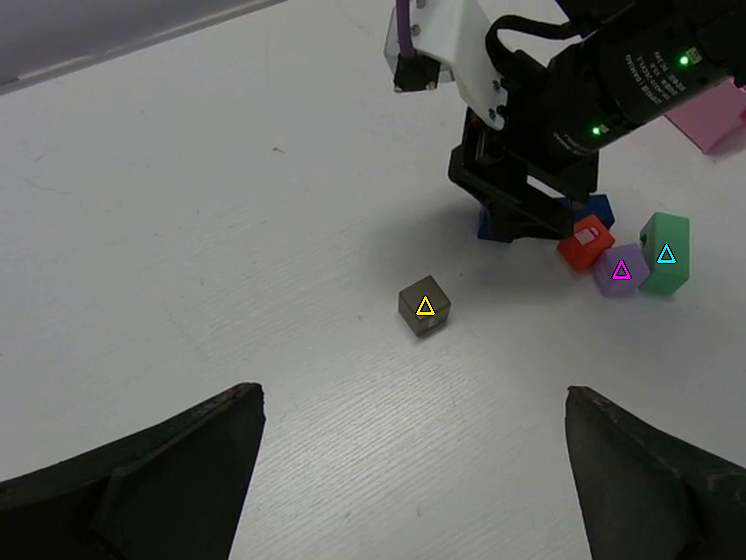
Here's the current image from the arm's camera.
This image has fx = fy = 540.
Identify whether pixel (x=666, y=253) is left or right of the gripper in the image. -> right
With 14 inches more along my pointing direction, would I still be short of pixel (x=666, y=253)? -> no
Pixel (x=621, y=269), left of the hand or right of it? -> right
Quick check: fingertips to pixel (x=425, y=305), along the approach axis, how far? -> 7.4 inches
